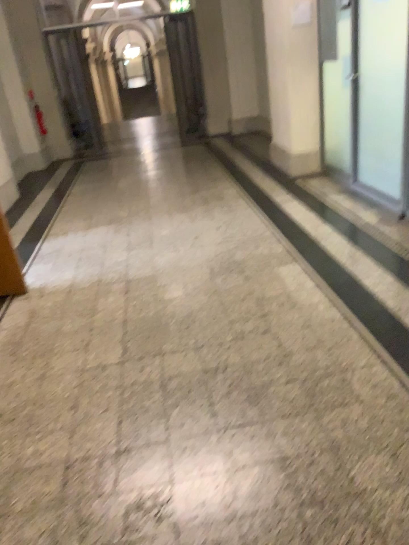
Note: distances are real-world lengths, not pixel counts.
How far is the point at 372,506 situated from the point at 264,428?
0.49 metres

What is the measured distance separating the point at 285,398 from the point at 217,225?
7.65 feet

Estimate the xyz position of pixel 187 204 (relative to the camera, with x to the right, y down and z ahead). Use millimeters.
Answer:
(-187, -697, 4770)

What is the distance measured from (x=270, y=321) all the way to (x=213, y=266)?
0.88 meters

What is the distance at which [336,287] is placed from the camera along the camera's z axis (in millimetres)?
2801

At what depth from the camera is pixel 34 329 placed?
280 cm

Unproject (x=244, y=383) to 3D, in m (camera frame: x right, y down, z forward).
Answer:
(0.18, 0.52, 2.10)

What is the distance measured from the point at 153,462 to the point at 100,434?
299 millimetres

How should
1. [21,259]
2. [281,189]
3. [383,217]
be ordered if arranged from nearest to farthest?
[383,217], [21,259], [281,189]

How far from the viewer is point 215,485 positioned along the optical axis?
5.29ft

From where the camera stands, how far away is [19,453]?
1.88 m

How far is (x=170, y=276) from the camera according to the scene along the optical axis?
3.25 m

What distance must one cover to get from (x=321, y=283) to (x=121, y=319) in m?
1.27

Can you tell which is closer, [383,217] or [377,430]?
[377,430]

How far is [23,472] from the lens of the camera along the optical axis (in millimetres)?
1781

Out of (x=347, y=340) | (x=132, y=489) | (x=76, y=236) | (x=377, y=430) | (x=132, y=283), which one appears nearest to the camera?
(x=132, y=489)

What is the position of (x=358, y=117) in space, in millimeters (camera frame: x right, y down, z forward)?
(1357, -1369, 4051)

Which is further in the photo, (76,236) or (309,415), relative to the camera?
(76,236)

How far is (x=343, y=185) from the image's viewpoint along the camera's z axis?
4.69 meters

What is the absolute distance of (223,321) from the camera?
8.58 feet

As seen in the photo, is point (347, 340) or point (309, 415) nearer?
point (309, 415)

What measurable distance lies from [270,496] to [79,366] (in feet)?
4.09

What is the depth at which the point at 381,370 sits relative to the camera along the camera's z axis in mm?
2064
